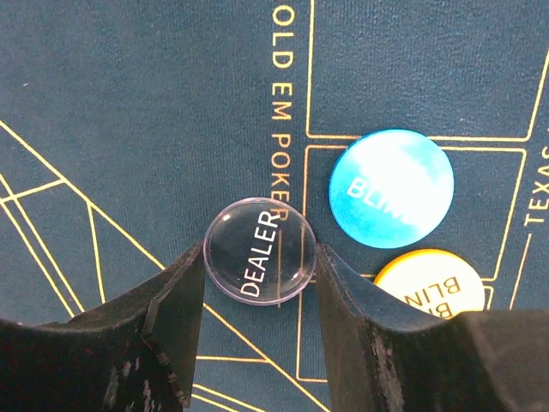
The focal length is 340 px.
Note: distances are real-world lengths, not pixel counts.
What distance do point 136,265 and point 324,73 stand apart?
122mm

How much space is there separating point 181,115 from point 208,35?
0.03 metres

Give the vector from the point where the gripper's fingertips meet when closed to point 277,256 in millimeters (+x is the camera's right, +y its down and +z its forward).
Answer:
(6, 2, 0)

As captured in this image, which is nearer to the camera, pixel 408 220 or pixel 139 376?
pixel 139 376

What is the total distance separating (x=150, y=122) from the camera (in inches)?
5.53

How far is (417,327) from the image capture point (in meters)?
0.06

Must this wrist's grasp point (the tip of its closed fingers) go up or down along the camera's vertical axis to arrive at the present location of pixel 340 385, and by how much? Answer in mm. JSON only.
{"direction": "down", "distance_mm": 28}

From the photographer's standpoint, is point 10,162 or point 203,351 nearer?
point 10,162

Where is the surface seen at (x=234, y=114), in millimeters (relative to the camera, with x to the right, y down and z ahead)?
(-17, -38, 137)

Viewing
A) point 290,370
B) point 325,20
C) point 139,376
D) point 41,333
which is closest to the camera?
point 41,333

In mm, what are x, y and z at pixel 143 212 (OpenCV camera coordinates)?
(-61, 2, 153)

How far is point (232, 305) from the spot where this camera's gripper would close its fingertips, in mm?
36

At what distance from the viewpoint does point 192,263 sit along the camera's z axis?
0.12 metres

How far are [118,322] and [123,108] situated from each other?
0.10 meters

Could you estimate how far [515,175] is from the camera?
13.7 centimetres

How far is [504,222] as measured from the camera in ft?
0.47

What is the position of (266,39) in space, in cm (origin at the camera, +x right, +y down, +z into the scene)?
(-0.4, -6.5, 12.8)

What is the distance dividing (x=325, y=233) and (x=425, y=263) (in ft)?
0.15

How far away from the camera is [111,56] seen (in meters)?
0.13

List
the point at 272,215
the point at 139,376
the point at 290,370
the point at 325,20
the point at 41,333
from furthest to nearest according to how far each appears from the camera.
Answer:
the point at 290,370 → the point at 272,215 → the point at 325,20 → the point at 139,376 → the point at 41,333

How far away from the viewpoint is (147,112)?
139mm

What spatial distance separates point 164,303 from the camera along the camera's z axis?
3.34 inches

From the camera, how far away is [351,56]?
128mm

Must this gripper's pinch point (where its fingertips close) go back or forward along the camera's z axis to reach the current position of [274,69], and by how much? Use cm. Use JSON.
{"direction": "back", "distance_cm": 1.8}
